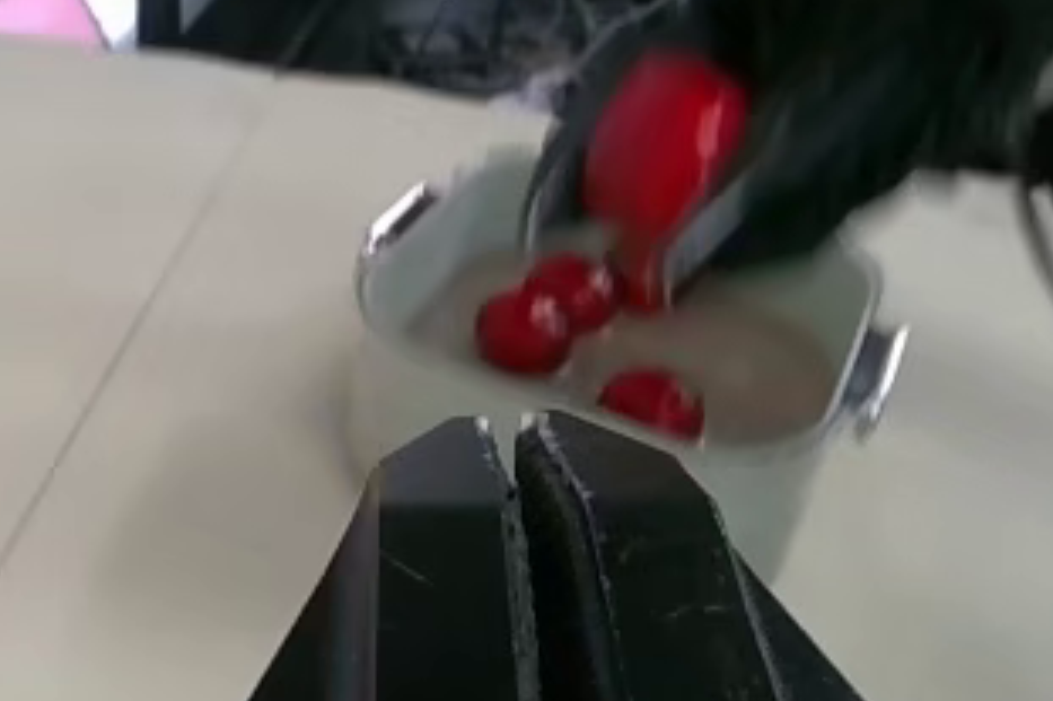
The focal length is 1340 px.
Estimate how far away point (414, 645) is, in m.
0.067
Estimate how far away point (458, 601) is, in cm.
6.9
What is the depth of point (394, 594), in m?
0.070
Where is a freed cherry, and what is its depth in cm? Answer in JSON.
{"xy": [577, 282], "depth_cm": 43.8}
